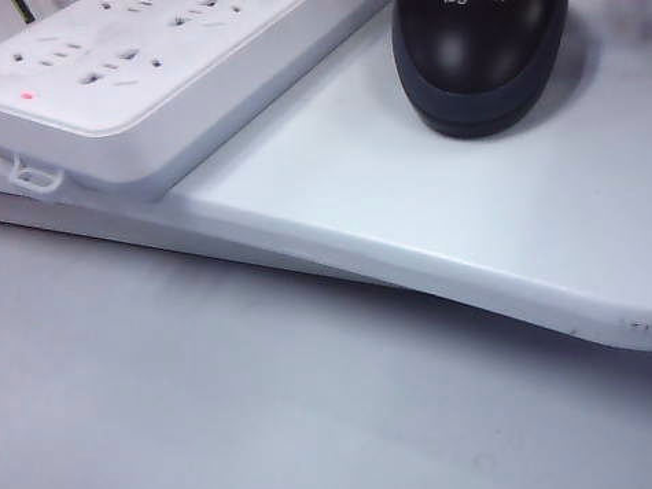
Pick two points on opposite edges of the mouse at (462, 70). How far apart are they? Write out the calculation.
Real size ≈ 5.3 cm
Opposite edges: (397, 70), (552, 70)
Size in the image = 552 - 397 = 155 px
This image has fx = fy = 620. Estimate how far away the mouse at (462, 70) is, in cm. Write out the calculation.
Distance from the camera = focal length * real size / size in the image = 620 * 5.3 / 155 = 21.2 cm
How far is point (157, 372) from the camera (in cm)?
22.3
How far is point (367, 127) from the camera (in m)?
0.218
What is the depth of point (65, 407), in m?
0.217
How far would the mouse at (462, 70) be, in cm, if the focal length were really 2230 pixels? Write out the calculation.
Distance from the camera = focal length * real size / size in the image = 2230 * 5.3 / 155 = 76.3 cm
